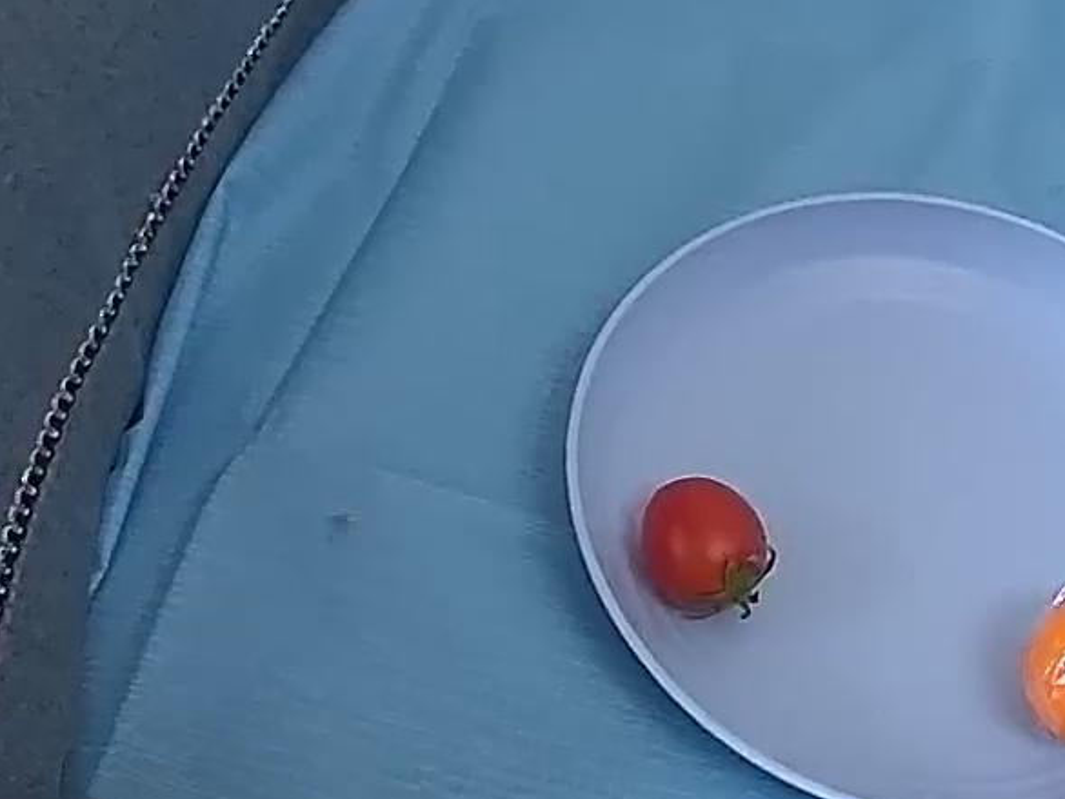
Query: Of the pale blue plate near (956,413) and the red cherry tomato near (704,543), which object has the smaller physical size?
Result: red cherry tomato
Query: Locate the red cherry tomato near (704,543) first; is the pale blue plate near (956,413) on its left or right side in the image?
Result: right
Query: With respect to the picture, does the red cherry tomato near (704,543) head down or up to reach the pale blue plate near (956,413)?
Result: up
